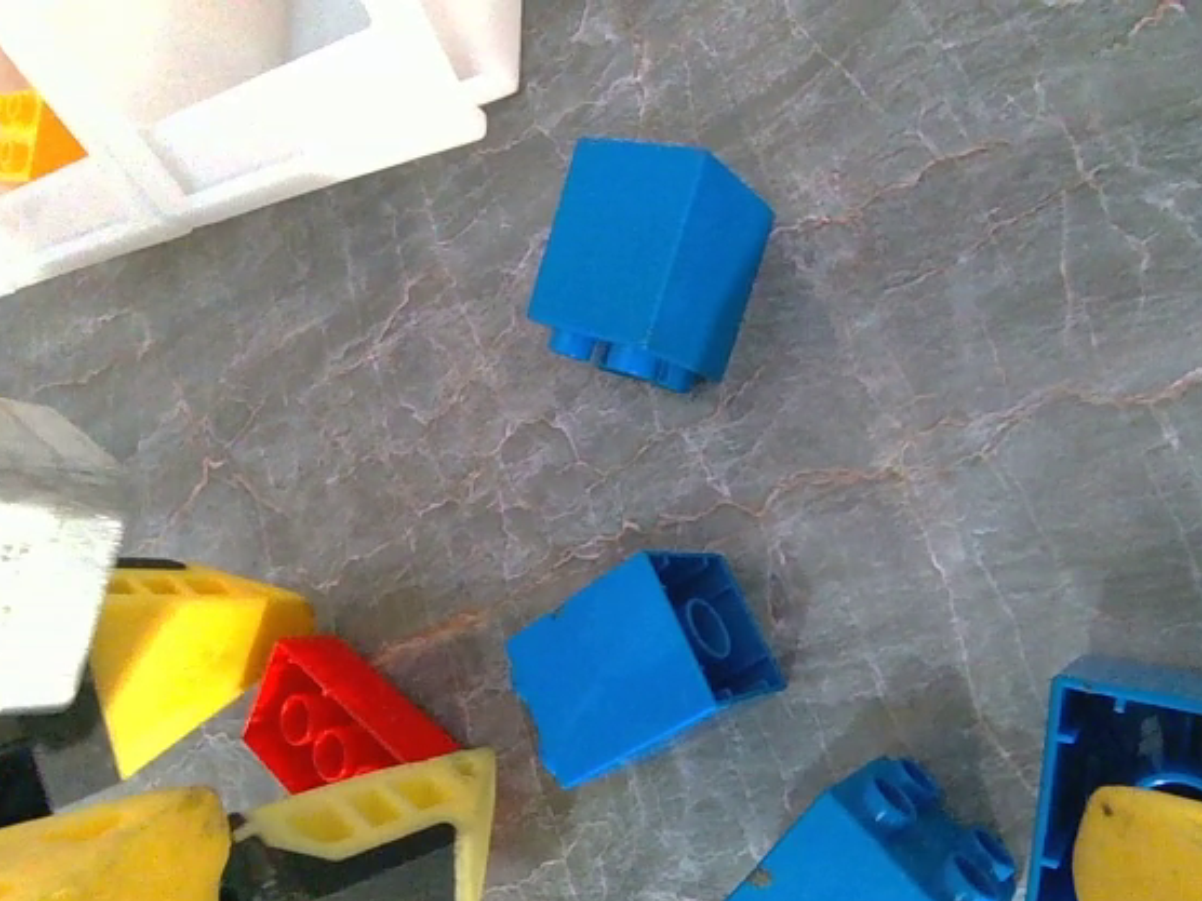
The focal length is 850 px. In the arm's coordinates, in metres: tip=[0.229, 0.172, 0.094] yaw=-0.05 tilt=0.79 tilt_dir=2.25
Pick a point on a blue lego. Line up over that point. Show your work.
Blue lego: at (1185, 735)
Going straight down, the gripper lands at: (889, 733)
Gap right in the image ~ 0.049 m
Gap up in the image ~ 0.006 m
Image right, in the arm's axes = (cos(yaw), sin(yaw)) = (cos(-0.05), sin(-0.05)) = (0.999, -0.050)
Image up, in the arm's axes = (-sin(yaw), cos(yaw)) = (0.050, 0.999)
Move = gap right * image right + gap up * image up = 0.049 * (0.999, -0.050) + 0.006 * (0.050, 0.999) = (0.049, 0.004) m
Goal = tip + move = (0.229, 0.172) + (0.049, 0.004) = (0.278, 0.176) m
Distance to move = sqrt(0.049**2 + 0.004**2) = 0.049 m
Lined up before moving (within 0.02 m)? 0.049 >= 0.02, so no
